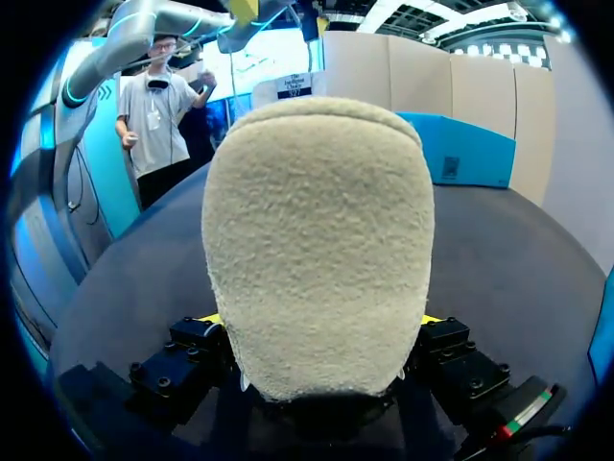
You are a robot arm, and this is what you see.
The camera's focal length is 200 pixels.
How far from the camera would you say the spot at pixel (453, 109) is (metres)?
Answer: roughly 1.603 metres
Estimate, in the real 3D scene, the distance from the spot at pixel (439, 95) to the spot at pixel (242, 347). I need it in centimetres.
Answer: roughly 251.9 centimetres
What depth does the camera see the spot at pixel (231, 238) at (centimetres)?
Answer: roughly 5.2 centimetres
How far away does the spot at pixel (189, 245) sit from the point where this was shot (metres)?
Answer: roughly 0.213 metres
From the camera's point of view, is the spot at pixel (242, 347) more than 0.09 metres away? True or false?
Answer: false
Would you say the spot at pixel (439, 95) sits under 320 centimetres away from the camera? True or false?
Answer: true
